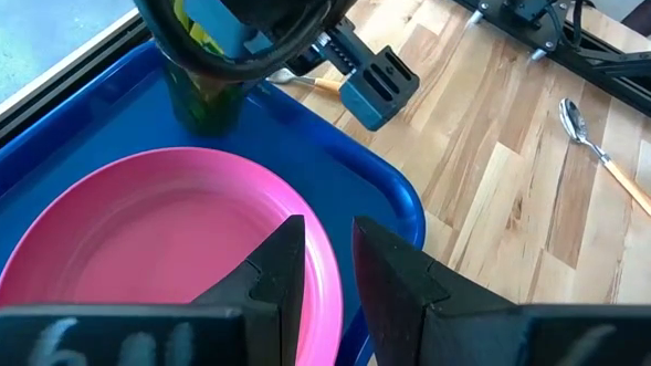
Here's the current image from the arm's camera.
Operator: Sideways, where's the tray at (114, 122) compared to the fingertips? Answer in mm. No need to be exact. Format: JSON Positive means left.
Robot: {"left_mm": 196}
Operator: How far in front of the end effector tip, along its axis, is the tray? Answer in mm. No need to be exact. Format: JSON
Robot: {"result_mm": 252}
